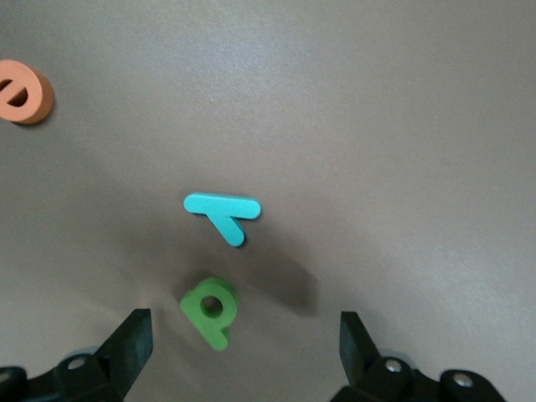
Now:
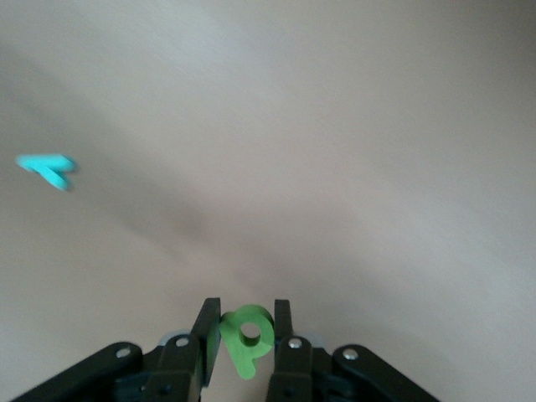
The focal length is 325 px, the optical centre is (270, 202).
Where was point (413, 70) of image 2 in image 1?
out of view
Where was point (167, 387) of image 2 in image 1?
on the gripper
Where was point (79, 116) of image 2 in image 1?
[280, 139]
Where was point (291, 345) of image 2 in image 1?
on the gripper
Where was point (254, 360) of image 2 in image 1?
moved
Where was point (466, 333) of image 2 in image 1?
out of view
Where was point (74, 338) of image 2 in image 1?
out of view
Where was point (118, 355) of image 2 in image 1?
on the gripper
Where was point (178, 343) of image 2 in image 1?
on the gripper
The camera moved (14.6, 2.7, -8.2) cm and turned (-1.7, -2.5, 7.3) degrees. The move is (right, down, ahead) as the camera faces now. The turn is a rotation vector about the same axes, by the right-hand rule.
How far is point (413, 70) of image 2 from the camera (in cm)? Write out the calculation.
Match in image 1: out of view, so can't triangulate
Estimated depth ≈ 23.3 cm
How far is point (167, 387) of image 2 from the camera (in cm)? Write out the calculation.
Match in image 1: it moves with the camera, so can't triangulate
Estimated depth ≈ 8.9 cm
